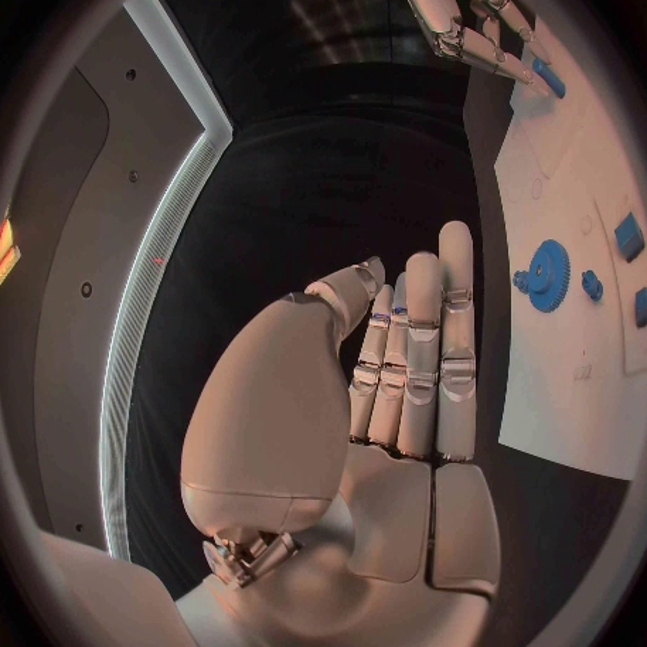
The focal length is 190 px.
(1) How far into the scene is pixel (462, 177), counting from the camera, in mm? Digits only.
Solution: 535
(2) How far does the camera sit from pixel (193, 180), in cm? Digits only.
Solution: 115.2
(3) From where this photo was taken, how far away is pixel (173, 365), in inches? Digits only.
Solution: 30.3
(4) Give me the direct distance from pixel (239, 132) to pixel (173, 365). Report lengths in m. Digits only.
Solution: 1.607
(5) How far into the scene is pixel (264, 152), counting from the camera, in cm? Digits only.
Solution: 99.1
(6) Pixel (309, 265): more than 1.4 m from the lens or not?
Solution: no
